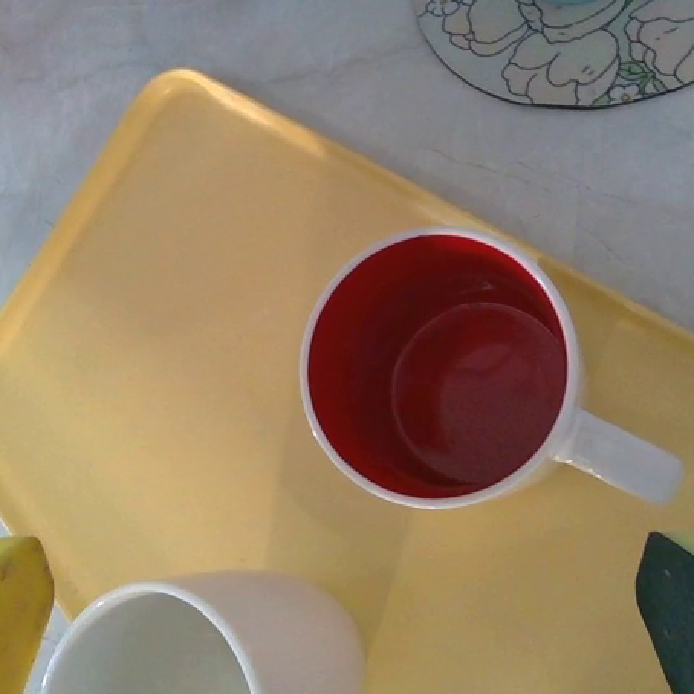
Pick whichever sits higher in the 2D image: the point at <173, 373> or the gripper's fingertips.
The point at <173, 373>
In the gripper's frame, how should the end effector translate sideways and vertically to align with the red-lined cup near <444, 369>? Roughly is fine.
2 in right and 2 in down
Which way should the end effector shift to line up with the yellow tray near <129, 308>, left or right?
Left
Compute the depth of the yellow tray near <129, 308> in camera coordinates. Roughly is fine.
Around 13 in
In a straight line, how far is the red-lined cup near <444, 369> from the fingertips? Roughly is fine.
Around 7 in
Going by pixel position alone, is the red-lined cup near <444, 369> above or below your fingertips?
Above
